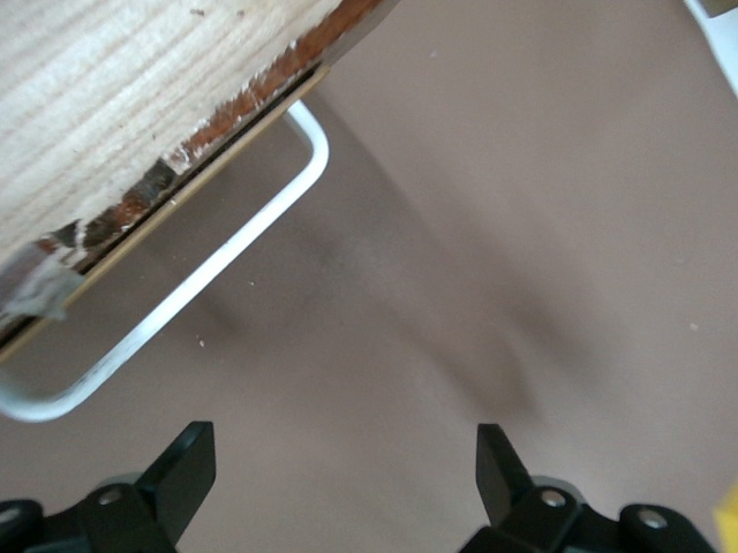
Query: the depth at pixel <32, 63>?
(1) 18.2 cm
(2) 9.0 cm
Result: (1) 18.2 cm
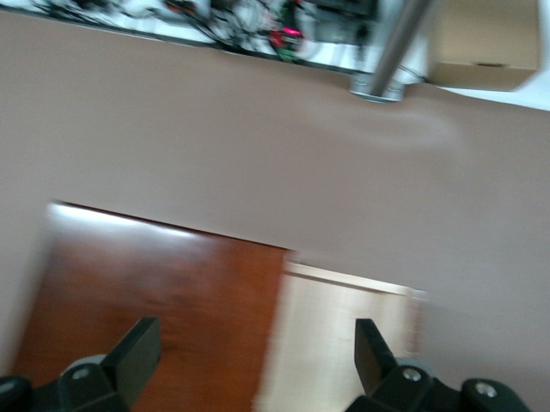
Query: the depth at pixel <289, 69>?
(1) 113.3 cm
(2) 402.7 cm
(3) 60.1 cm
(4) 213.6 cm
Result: (3) 60.1 cm
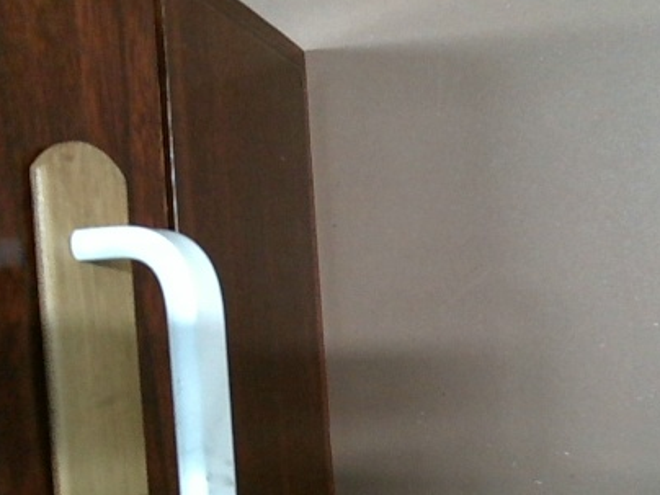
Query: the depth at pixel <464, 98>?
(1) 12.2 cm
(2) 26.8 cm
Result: (2) 26.8 cm
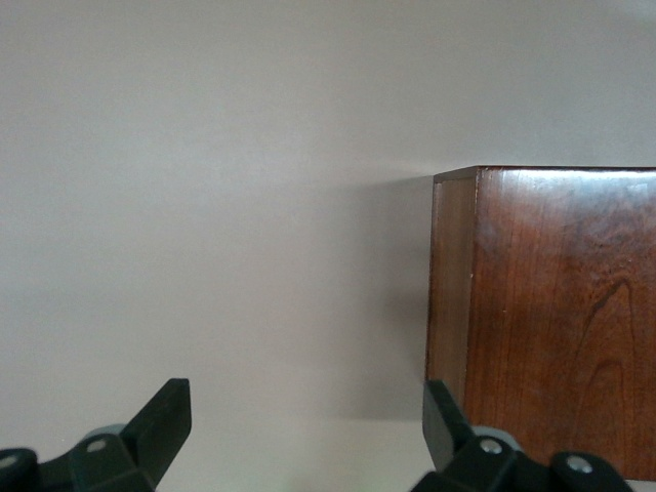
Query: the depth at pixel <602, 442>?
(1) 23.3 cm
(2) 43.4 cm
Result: (2) 43.4 cm
